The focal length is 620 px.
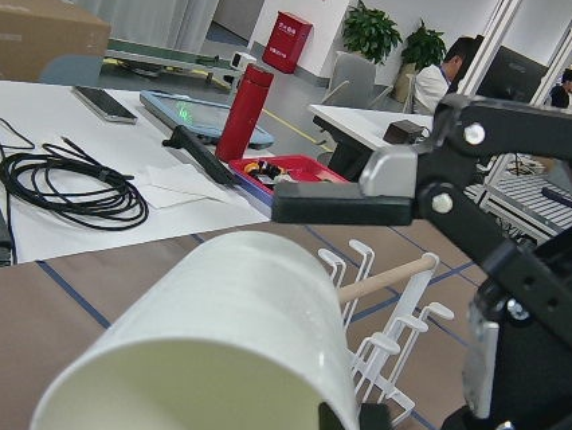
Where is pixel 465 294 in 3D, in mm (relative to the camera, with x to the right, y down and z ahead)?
(316, 141, 1083)

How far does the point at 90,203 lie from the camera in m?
0.991

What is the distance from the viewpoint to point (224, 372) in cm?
18.7

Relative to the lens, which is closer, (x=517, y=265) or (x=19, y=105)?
(x=517, y=265)

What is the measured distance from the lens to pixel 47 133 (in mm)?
1175

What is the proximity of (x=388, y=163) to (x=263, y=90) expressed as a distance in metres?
1.218

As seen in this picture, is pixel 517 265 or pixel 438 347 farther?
pixel 438 347

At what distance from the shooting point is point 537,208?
6.234ft

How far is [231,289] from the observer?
0.159 metres

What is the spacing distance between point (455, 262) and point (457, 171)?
1081 mm

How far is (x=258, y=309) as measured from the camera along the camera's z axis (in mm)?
150

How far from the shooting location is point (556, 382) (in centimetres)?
17.4

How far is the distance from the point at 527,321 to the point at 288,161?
4.327 feet

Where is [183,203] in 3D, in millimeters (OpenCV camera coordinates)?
(-186, -21, 1141)

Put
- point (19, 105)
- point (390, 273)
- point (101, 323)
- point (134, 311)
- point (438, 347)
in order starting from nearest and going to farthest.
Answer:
point (134, 311) < point (390, 273) < point (101, 323) < point (438, 347) < point (19, 105)

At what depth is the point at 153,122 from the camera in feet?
4.742

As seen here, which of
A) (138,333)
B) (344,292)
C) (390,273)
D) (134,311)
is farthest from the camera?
(390,273)

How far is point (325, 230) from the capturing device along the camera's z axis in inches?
42.88

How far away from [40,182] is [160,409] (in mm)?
894

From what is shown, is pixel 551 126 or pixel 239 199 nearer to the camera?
pixel 551 126

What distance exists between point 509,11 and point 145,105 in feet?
2.755

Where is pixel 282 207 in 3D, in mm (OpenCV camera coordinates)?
(-1, -2, 167)

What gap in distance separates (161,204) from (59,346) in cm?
52.4
